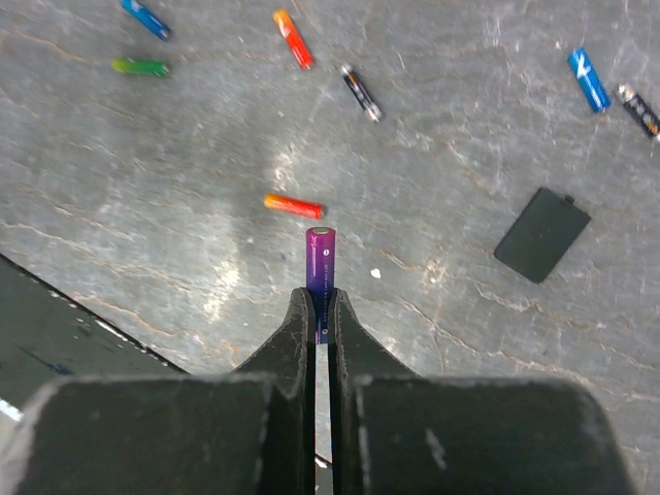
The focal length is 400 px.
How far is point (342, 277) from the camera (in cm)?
30.0
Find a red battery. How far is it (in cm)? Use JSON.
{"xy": [273, 201], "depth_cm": 29.4}
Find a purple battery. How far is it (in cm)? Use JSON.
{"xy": [320, 237], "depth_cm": 13.6}
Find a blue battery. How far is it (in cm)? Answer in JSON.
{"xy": [581, 66], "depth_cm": 25.2}
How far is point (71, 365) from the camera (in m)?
0.346
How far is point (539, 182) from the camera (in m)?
0.271
